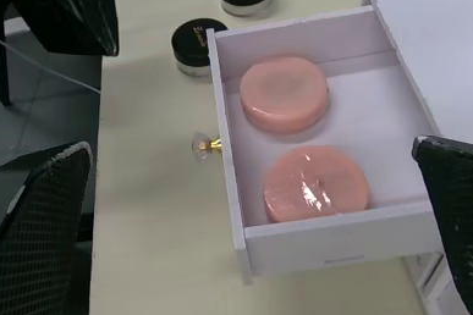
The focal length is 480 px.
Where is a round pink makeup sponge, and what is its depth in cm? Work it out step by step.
Position in the image: (314, 182)
Endpoints: (264, 188), (363, 174)
Apparent size = sqrt((363 - 264)**2 + (188 - 174)**2) = 100 px
Actual size ~ 5.3 cm
Depth = focal length * actual size / apparent size = 480 * 5.3 / 100 = 25.4 cm
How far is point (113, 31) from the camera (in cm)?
28.5
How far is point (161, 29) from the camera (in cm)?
48.3
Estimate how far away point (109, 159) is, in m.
0.387
